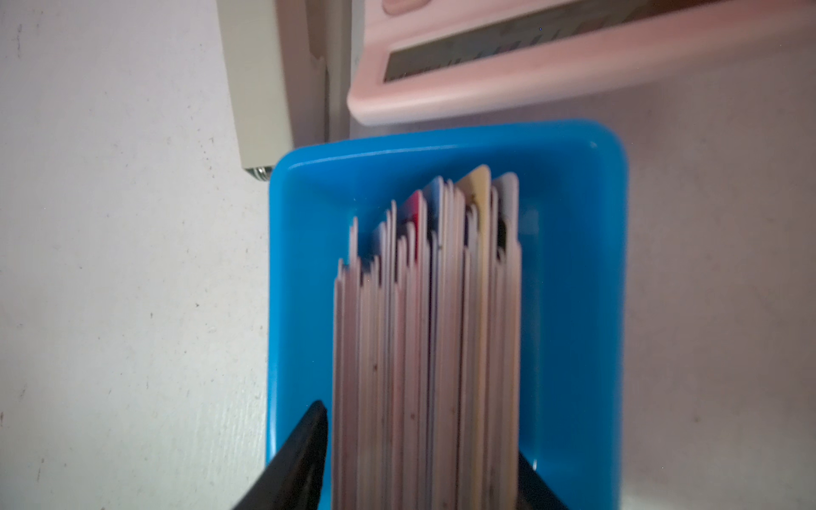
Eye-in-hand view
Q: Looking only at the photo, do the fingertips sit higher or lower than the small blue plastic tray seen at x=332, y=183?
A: Lower.
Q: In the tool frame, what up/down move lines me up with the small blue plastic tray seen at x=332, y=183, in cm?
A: 6.4 cm up.
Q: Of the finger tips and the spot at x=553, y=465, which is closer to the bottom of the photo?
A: The spot at x=553, y=465.
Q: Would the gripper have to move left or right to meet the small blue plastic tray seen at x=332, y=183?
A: Left.
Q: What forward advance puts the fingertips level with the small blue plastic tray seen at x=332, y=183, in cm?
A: Approx. 3.5 cm.
